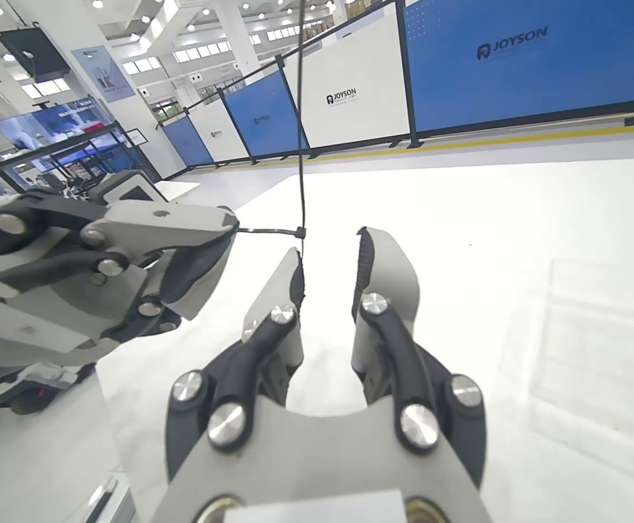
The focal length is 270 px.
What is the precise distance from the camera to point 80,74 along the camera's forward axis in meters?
3.958

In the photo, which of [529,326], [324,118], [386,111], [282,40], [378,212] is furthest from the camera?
[282,40]

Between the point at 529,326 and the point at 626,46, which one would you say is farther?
the point at 626,46

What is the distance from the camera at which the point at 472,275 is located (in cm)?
24.7

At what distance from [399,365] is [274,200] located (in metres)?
0.588

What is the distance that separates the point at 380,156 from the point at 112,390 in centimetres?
248.6

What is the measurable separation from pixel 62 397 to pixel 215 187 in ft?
9.259

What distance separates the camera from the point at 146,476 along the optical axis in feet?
0.675

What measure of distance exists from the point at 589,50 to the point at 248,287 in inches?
90.08

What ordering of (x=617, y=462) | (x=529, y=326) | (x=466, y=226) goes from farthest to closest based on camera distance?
(x=466, y=226) → (x=529, y=326) → (x=617, y=462)

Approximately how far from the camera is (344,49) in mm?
2122

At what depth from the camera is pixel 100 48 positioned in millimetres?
3989

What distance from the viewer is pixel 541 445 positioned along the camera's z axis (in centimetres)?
13.8

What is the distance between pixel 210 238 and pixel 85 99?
5.955 m

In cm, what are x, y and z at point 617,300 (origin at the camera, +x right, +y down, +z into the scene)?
(23.5, 3.1, 18.0)

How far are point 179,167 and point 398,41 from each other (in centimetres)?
459.5

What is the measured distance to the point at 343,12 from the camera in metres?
4.608

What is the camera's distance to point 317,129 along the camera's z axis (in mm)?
2828

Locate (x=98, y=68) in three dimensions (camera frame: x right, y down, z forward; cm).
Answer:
(-344.1, -306.4, 404.6)

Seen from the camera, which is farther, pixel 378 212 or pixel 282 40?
pixel 282 40

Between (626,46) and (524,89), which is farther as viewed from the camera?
(524,89)

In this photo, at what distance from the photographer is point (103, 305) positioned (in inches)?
4.91

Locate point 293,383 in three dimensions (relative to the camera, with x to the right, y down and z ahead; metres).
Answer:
(-0.018, 0.107, 0.226)
